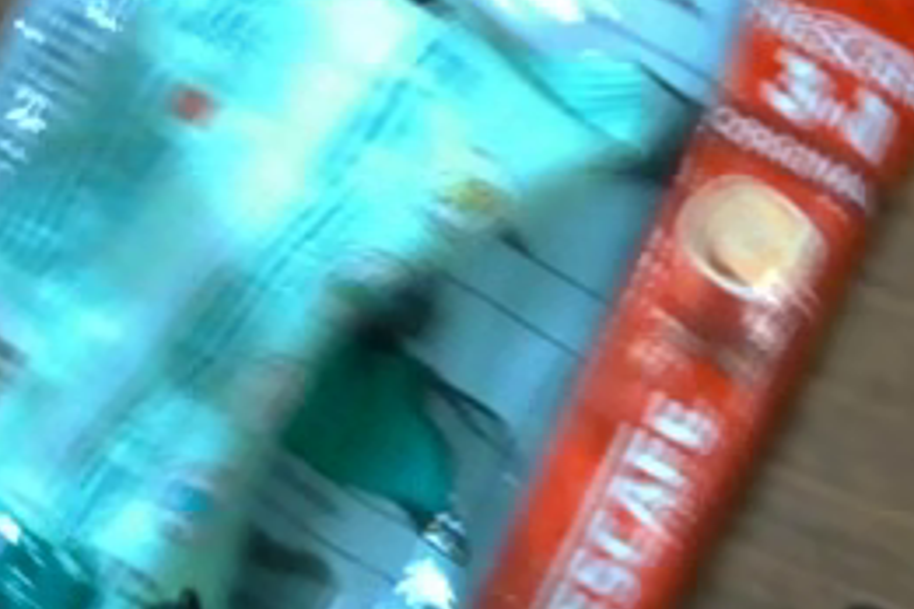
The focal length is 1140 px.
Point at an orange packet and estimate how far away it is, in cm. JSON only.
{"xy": [859, 36], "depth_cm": 16.9}
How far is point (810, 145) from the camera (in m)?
0.168
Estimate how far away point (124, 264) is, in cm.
16.6
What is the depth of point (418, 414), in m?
0.182
